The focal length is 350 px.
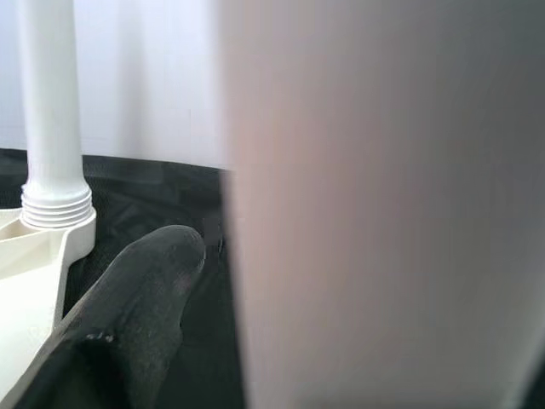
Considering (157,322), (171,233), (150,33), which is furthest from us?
(150,33)

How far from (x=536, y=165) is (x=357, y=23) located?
0.046 metres

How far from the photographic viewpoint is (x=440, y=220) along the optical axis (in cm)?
4.9

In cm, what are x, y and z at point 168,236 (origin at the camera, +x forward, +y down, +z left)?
(8.5, 0.9, 2.6)

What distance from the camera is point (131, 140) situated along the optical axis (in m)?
0.454

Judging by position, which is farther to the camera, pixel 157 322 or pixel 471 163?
pixel 157 322

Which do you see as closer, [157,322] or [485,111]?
[485,111]

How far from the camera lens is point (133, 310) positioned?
0.060 meters

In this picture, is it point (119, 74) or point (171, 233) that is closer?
point (171, 233)

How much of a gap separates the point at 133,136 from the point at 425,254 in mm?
461

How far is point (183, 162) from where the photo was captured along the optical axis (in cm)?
48.0

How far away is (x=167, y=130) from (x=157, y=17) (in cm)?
13.4

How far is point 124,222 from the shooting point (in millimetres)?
371

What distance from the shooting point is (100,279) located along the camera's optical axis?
2.91 inches

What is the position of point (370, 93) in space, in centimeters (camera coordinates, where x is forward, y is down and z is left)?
(7.0, -2.2, -2.0)

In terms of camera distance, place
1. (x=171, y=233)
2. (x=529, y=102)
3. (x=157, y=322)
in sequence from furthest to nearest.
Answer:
(x=171, y=233) > (x=157, y=322) > (x=529, y=102)

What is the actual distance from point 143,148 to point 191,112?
8.1 cm

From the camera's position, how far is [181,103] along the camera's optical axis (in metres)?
0.448

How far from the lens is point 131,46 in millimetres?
409

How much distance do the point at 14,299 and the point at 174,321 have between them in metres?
0.236

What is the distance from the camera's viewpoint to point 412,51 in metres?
0.041

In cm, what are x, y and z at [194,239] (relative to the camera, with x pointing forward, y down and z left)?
(10.1, 1.1, 2.3)
